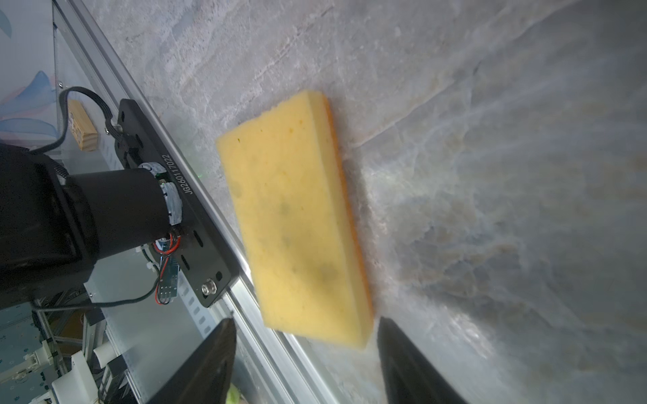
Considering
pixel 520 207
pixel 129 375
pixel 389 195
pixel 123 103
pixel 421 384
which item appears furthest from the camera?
pixel 129 375

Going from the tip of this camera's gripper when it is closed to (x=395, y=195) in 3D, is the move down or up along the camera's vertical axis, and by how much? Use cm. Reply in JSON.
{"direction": "up", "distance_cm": 5.3}

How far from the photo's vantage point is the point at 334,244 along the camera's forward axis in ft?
0.347

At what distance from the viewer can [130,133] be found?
220 mm

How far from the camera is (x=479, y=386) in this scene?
0.333ft

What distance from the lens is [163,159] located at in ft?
0.644

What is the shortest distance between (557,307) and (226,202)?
18.2 cm

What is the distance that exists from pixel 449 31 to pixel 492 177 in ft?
0.171

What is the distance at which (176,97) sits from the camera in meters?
0.184

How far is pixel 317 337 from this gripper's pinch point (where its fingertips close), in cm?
3.7

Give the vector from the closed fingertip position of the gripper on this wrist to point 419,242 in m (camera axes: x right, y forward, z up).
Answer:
(0.052, 0.009, 0.033)

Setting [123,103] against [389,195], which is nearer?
[389,195]

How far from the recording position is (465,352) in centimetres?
10.2

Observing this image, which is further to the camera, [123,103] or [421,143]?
[123,103]

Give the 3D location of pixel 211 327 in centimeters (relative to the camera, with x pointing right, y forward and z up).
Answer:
(-9.5, 22.6, -11.7)

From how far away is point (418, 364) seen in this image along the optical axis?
66 millimetres

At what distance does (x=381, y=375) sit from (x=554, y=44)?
0.154 meters

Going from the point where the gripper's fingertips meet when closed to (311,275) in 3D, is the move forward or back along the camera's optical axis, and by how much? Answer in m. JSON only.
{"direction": "forward", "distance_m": 0.023}

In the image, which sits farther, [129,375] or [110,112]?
[129,375]

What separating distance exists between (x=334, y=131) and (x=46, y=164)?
0.183m

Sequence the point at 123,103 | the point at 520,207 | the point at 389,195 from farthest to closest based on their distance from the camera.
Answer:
the point at 123,103 > the point at 389,195 > the point at 520,207

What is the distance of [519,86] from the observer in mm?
75

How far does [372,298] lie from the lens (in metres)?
0.122

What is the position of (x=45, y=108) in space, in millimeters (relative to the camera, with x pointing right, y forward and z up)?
(-427, 371, 144)

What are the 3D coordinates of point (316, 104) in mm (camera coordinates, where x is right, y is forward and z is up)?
(5, 101, 41)

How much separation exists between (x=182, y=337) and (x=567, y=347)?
12.81 inches

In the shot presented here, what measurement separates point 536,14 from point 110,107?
34.9cm
